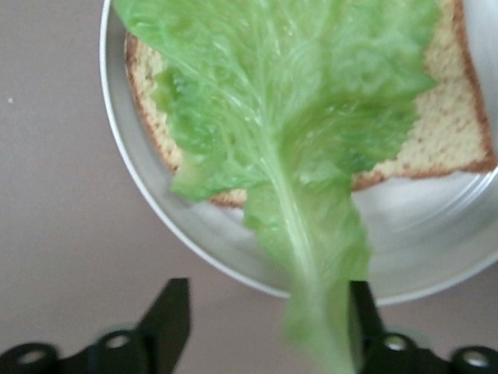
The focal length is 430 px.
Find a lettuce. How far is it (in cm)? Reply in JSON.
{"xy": [274, 75], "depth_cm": 15.1}
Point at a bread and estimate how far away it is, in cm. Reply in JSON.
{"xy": [431, 97], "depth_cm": 17.1}
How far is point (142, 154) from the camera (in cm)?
20.4
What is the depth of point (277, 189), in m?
0.15
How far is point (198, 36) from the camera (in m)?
0.16
